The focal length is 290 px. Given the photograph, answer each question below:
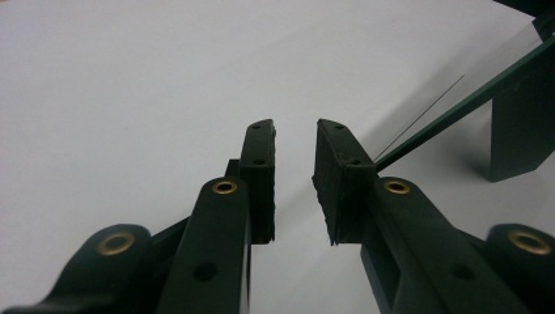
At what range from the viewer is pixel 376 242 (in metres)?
0.073

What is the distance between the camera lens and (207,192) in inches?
2.97

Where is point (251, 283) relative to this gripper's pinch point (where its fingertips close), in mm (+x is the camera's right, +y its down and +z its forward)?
(-18, 71, 42)

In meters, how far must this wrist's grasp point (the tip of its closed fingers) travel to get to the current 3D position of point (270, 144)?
0.013

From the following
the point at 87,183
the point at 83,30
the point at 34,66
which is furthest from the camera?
the point at 83,30

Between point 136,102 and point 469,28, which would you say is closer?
point 136,102

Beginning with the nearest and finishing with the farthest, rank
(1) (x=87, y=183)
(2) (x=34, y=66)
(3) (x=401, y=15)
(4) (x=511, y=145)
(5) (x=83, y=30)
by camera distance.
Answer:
(1) (x=87, y=183) < (4) (x=511, y=145) < (2) (x=34, y=66) < (5) (x=83, y=30) < (3) (x=401, y=15)

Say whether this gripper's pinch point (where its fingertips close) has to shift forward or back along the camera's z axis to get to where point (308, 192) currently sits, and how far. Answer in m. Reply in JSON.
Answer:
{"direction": "forward", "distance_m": 0.081}

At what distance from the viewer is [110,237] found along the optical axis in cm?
6.0

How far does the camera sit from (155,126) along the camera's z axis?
0.680 feet

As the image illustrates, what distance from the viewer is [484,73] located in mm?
310

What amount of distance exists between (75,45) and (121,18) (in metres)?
0.058

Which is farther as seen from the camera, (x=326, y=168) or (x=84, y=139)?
(x=84, y=139)

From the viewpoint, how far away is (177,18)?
302 mm

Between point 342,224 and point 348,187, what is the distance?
12 mm

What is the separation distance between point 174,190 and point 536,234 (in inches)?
6.60

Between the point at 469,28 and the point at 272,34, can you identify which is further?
the point at 469,28

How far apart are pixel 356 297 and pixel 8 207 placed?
7.85 inches

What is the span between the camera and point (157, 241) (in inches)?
2.65

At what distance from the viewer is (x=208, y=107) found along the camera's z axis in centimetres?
22.5

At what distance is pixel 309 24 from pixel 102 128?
0.249 meters

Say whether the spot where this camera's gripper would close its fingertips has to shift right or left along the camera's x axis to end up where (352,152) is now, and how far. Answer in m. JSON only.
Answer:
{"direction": "right", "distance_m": 0.018}

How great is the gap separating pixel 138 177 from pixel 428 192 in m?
0.197

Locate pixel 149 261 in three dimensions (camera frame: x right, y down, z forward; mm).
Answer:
(-26, 21, 58)

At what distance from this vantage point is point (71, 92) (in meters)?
0.218

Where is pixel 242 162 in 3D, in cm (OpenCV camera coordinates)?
(-1.0, 0.2, 8.5)

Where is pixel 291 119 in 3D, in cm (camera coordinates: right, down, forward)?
(1.1, -3.0, 22.8)
